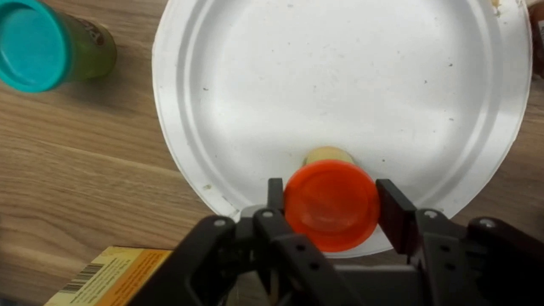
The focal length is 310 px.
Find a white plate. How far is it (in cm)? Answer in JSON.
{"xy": [388, 79], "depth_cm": 19.4}
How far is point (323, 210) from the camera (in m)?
0.15
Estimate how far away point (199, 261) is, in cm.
9.6
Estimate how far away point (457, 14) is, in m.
0.17
